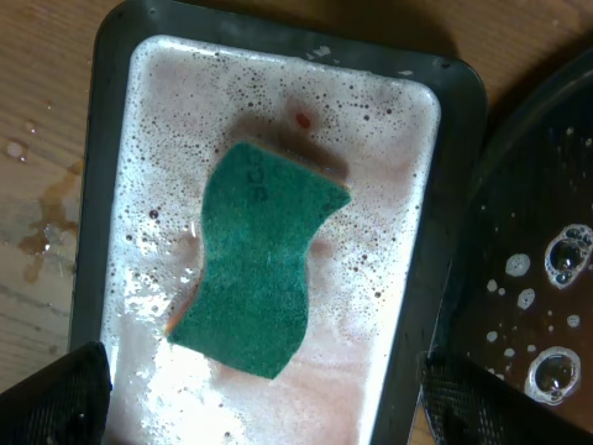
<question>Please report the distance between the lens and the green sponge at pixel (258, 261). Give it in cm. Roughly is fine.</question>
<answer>21</answer>
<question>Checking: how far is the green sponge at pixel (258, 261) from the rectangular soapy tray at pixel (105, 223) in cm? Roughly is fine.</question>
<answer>8</answer>
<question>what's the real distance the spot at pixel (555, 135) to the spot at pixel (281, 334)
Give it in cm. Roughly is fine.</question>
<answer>20</answer>
